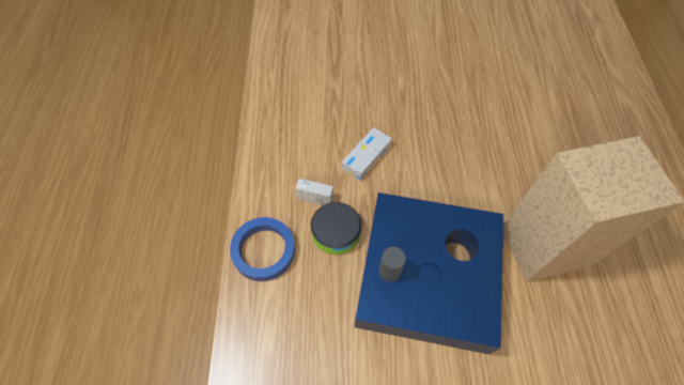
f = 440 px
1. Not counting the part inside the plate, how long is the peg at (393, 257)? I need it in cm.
6 centimeters.
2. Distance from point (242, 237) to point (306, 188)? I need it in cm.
13 centimeters.
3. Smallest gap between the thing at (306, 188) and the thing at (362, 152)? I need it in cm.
6 centimeters.
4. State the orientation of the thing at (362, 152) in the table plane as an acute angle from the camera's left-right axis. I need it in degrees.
52 deg.
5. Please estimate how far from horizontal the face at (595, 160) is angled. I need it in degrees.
0 deg.
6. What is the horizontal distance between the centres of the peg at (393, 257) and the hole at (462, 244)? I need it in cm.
12 centimeters.
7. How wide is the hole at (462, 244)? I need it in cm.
5 centimeters.
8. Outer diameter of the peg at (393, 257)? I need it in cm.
3 centimeters.
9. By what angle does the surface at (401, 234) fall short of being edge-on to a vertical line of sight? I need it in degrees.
90 deg.
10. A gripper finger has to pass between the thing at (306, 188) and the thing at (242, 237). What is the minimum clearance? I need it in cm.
6 centimeters.
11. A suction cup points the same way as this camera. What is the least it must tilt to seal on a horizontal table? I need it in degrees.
29 deg.
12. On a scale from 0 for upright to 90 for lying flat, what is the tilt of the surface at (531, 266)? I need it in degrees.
0 deg.
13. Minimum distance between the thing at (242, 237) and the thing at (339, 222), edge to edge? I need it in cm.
3 centimeters.
